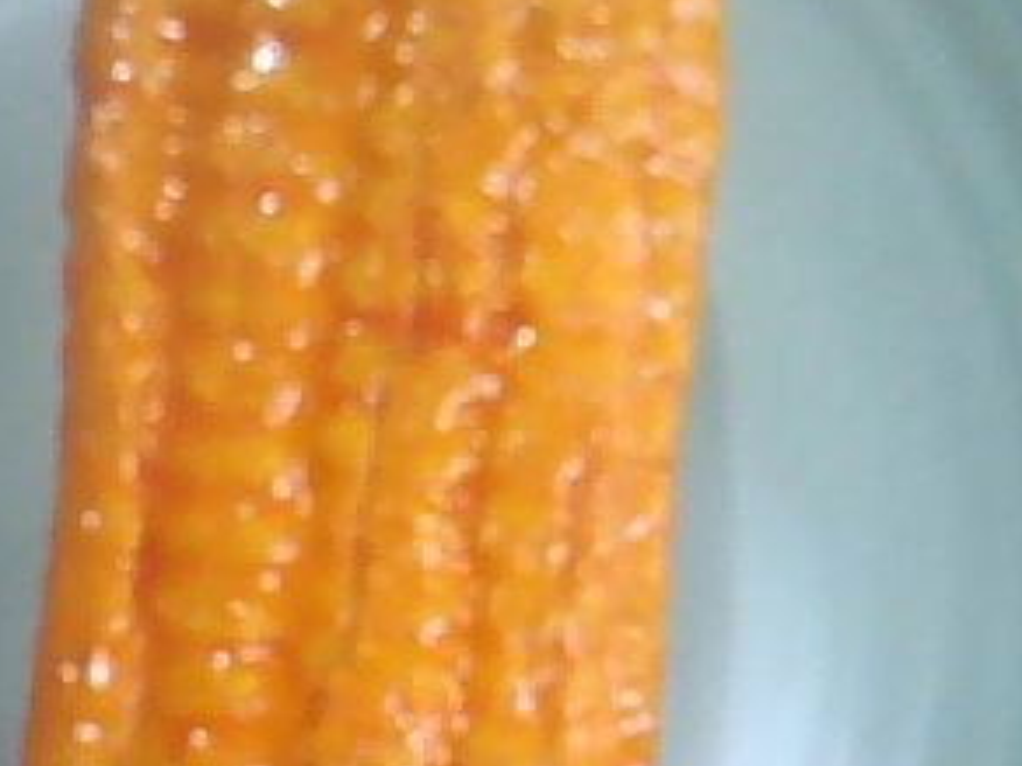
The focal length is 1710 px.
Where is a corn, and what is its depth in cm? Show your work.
Position in the image: (397, 61)
Edge pixels: (52, 557), (663, 610)
Span in the image = sqrt((663 - 52)**2 + (610 - 557)**2) = 613 px
Physical span ~ 3.3 cm
Distance from the camera = focal length * physical span / span in the image = 1710 * 3.3 / 613 = 9.2 cm
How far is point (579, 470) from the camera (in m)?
0.09
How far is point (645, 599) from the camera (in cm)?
9.4
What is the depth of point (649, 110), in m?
0.09
